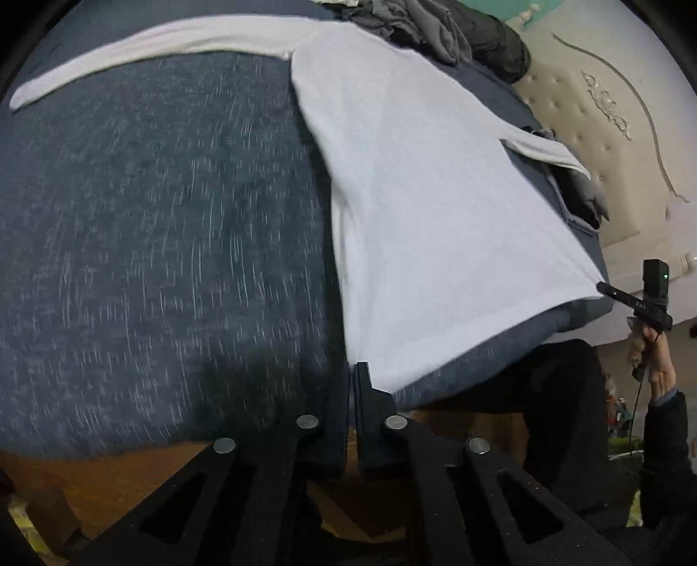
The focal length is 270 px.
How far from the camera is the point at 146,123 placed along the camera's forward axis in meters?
0.150

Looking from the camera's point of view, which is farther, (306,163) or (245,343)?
(306,163)

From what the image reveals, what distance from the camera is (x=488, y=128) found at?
1.420 ft

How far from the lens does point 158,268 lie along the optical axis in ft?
0.462

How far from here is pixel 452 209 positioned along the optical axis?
0.273 metres

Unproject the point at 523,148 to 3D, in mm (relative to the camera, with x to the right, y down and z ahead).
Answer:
(409, -347, 462)

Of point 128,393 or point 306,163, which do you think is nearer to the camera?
point 128,393

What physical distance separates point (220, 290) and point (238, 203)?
0.066 m

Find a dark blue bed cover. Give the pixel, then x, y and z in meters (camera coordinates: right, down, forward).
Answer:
(153,217), at (-0.134, -0.055, 0.144)

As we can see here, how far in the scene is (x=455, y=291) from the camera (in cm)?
23.6

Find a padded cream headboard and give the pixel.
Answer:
(610,131)

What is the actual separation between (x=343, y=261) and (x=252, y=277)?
0.203ft

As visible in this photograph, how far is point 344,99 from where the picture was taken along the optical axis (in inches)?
10.08

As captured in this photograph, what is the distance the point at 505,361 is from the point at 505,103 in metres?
0.833

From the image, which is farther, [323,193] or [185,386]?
[323,193]

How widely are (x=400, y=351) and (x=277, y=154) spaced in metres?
0.188

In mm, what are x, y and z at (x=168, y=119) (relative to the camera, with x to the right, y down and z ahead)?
(-161, -159, 162)

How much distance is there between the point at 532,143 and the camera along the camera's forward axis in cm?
46.5

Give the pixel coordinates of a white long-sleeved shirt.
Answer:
(436,196)

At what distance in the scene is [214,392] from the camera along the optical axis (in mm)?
140
